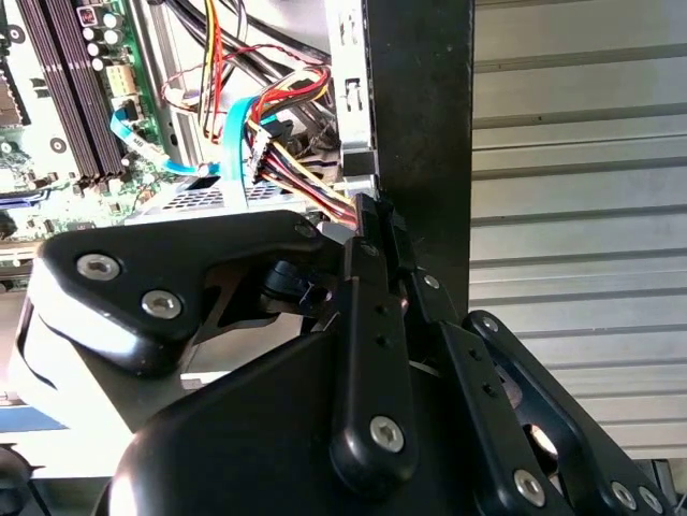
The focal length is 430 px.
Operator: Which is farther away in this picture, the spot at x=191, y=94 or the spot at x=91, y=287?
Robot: the spot at x=191, y=94
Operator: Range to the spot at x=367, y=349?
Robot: 8.1 cm
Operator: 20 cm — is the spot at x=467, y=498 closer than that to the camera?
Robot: yes
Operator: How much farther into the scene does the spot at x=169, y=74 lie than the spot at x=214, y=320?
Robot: 20.6 cm
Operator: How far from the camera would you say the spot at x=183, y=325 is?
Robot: 7.2 cm
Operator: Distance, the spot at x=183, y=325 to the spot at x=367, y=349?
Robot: 3.4 cm
